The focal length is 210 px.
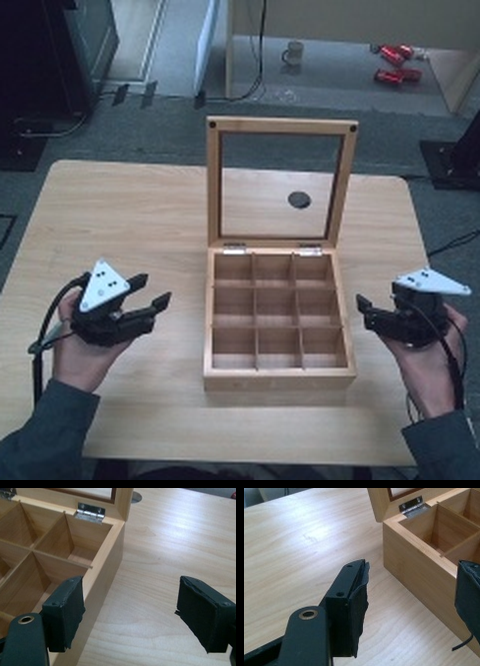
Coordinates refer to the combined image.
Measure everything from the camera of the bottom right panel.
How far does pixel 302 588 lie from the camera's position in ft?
0.925

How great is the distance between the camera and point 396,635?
8.94 inches

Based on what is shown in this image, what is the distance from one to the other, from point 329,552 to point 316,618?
0.256 metres

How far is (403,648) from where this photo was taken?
21.7 cm

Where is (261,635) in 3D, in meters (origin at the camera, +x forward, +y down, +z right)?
(0.246, 0.061, -0.105)

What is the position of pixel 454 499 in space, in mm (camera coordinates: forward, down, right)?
(269, -104, 125)

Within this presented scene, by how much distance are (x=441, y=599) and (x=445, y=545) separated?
0.099 m

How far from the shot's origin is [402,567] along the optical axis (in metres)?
0.248

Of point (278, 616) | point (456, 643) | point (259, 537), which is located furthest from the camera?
point (259, 537)

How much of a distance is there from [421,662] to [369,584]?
0.366 feet

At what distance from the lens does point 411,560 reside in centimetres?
22.3

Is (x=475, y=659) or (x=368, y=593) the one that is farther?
(x=368, y=593)

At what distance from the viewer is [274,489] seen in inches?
71.97

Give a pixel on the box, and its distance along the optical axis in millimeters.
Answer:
(421,565), 212 millimeters

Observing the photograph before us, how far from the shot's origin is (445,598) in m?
0.201

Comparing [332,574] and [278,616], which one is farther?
[332,574]

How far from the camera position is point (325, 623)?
0.068 metres

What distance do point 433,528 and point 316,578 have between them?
0.171 metres
